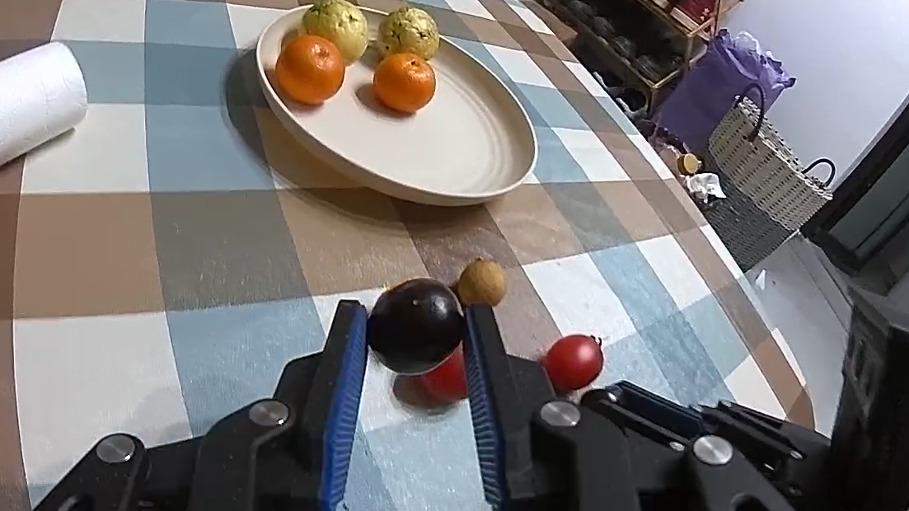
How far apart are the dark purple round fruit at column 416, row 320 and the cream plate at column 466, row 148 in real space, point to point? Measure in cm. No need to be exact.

24

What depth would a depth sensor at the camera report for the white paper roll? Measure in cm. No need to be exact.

16

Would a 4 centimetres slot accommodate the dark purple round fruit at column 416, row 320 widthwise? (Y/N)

Y

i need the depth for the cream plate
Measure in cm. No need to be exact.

35

